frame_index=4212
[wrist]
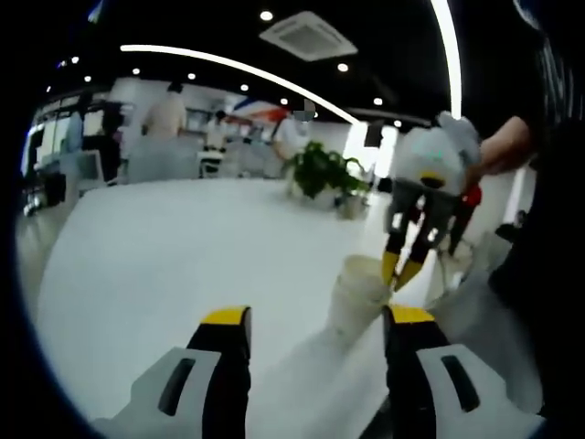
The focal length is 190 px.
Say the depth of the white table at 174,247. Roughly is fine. It's roughly 355 mm from the lens.
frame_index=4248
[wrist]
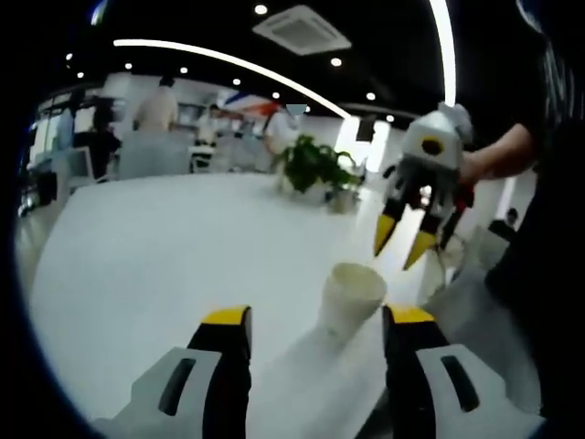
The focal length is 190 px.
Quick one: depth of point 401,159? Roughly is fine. Approximately 222 mm.
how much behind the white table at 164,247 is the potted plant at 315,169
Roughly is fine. It's 471 mm deeper.
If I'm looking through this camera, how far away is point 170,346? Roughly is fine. That's 156 mm.
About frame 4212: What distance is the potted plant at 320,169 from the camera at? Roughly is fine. 774 mm.
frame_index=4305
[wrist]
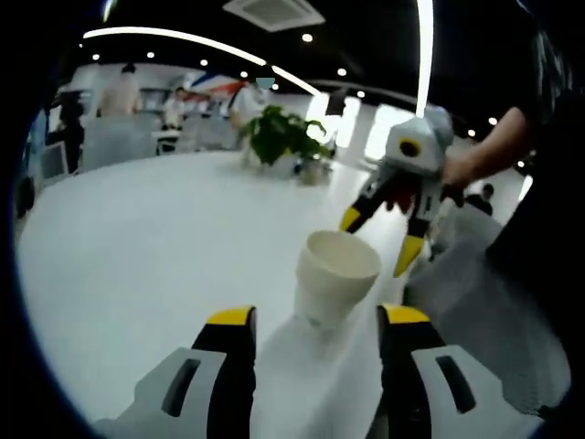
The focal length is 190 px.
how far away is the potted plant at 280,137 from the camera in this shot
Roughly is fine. Close to 688 mm.
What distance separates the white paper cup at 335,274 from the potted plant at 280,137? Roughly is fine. They're about 677 mm apart.
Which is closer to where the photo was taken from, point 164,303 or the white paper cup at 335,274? The white paper cup at 335,274, I think.
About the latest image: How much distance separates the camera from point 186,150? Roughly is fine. That's 1831 mm.
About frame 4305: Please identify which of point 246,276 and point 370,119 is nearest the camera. The nearer one is point 246,276.
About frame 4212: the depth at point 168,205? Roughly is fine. Roughly 552 mm.
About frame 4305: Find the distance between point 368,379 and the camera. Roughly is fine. 154 mm, roughly.
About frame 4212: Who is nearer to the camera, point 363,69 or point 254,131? It's point 363,69.
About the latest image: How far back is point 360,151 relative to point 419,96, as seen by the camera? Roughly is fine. Roughly 2029 mm.
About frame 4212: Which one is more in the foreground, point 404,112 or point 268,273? Going with point 268,273.
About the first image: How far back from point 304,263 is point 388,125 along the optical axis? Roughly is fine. About 4327 mm further away.
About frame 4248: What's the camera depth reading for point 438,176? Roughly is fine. Depth: 200 mm.
